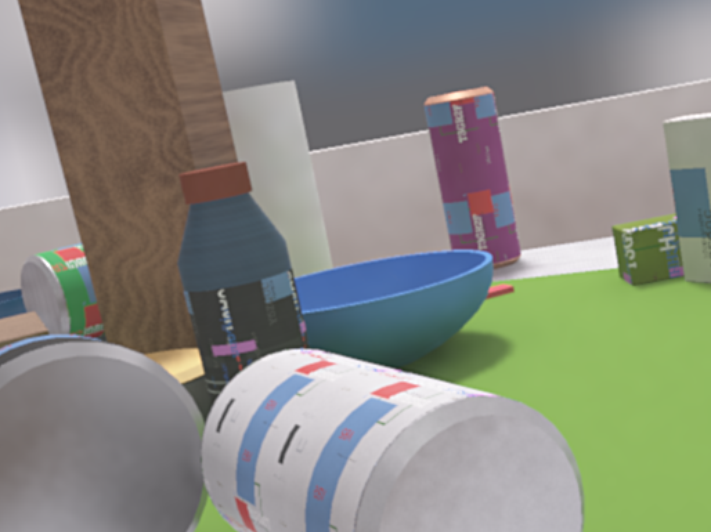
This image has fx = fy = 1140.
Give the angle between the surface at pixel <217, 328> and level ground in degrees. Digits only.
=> 90
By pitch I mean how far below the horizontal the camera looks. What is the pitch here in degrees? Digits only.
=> 8
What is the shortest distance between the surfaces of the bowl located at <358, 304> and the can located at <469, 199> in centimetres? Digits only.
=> 18
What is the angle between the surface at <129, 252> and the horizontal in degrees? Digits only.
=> 90
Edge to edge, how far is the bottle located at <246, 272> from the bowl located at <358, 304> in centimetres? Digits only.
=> 2
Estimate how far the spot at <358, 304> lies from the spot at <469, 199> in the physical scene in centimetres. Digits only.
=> 32
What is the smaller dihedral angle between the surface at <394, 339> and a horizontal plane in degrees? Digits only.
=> 48
